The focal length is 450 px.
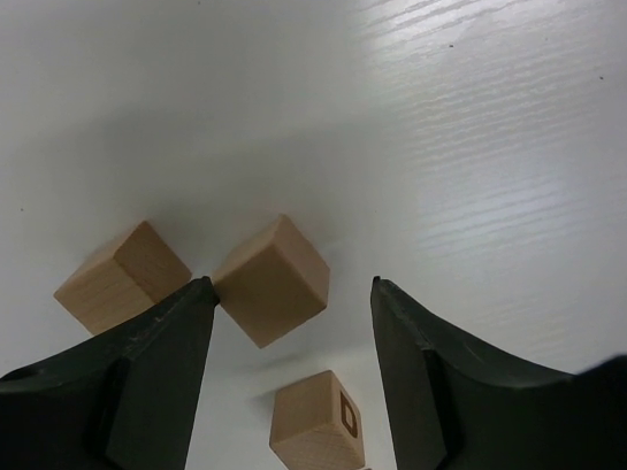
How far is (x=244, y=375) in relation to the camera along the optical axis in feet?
0.67

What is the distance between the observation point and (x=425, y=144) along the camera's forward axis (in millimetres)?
157

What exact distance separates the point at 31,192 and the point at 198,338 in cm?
9.6

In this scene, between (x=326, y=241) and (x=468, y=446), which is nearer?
(x=468, y=446)

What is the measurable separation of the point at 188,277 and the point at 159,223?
24 millimetres

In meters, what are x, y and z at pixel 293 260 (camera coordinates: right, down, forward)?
(-0.006, 0.008, 0.138)

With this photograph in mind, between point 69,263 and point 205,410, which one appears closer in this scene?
point 69,263

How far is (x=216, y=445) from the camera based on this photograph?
0.22 meters

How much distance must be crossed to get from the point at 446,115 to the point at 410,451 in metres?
0.11

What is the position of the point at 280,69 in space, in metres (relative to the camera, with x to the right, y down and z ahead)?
(-0.011, -0.055, 0.148)

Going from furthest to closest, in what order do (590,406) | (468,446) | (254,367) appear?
(254,367) > (468,446) > (590,406)

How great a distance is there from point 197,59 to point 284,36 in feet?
0.10

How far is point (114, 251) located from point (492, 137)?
0.444 feet

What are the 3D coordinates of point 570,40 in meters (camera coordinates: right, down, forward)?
(0.081, -0.062, 0.142)

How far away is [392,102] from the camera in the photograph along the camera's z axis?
0.15 meters

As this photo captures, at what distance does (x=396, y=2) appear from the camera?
0.14 meters

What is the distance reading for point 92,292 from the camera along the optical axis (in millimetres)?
152

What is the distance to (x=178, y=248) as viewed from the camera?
0.579 ft

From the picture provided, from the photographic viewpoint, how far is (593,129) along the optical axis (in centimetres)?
15.3

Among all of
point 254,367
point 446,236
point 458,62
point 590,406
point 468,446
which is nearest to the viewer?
point 590,406

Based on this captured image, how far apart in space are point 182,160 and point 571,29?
0.14 metres

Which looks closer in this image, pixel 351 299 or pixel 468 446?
pixel 468 446

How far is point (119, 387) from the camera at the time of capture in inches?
2.97
